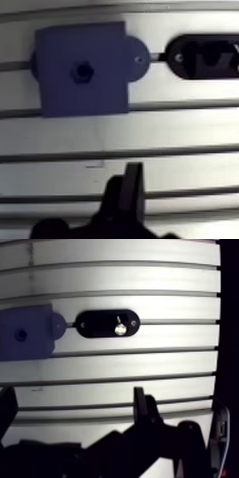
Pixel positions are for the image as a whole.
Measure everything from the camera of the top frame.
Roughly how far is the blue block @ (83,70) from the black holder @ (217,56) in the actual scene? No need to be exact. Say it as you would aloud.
thirteen centimetres
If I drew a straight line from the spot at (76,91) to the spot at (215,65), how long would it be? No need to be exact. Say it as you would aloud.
thirteen centimetres
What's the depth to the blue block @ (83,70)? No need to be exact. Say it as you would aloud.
thirty-four centimetres
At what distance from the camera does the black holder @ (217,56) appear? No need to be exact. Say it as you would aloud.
thirty-seven centimetres
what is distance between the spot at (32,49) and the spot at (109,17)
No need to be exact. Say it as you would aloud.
eight centimetres
